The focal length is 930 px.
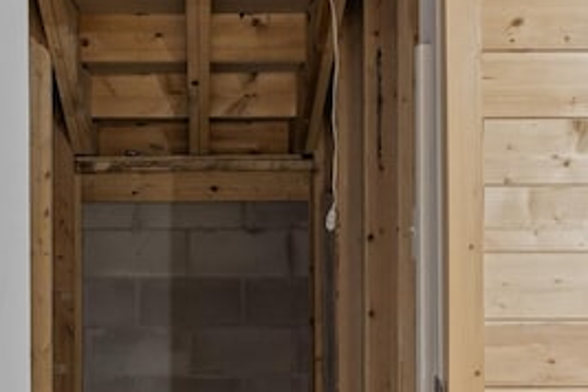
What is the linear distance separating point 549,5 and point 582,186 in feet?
1.08

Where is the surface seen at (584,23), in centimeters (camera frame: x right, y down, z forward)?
(52, -31, 169)

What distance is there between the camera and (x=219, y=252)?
12.5 feet

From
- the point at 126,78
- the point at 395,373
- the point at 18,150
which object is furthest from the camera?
the point at 126,78

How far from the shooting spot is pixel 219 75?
10.9ft

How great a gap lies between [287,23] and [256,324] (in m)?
1.33

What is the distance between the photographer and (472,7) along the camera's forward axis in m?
1.66

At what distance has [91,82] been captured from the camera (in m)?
3.32

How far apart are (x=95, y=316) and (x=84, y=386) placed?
0.29 meters

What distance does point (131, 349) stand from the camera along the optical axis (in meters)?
3.82

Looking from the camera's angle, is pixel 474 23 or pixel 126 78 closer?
pixel 474 23

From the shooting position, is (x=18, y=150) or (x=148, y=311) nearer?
(x=18, y=150)

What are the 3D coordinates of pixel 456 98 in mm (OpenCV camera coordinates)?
(289, -175, 1665)

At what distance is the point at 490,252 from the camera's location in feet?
5.53

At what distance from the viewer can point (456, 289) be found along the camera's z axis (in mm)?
1671

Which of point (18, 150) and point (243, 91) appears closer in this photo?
point (18, 150)

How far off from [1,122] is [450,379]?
2.95 ft

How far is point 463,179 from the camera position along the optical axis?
1.67m

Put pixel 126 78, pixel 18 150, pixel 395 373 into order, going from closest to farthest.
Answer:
pixel 18 150 → pixel 395 373 → pixel 126 78

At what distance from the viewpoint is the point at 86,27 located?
310cm

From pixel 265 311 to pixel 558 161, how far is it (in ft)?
7.52

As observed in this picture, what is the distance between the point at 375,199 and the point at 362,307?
0.45 meters

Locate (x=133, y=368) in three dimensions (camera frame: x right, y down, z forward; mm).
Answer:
(-666, 713, 3823)
